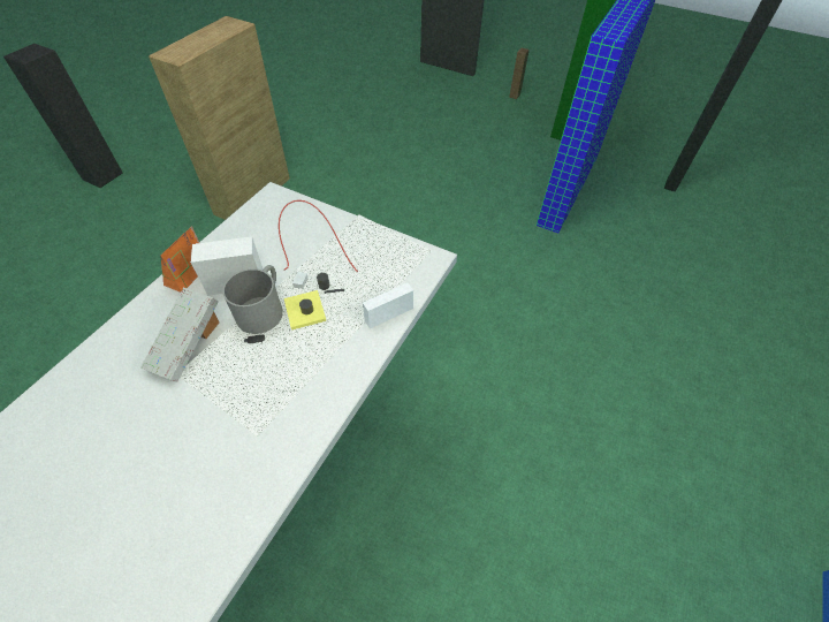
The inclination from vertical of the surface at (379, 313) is 0°.
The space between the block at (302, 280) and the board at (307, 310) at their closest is 20 mm.
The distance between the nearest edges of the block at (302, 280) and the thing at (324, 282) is 28 mm.
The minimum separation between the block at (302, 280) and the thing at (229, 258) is 59 mm.
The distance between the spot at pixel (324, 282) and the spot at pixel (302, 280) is 50 mm.
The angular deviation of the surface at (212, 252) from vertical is 89°.
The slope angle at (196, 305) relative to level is 21°.
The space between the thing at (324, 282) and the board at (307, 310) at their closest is 10 mm.
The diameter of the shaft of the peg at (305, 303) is 25 mm.
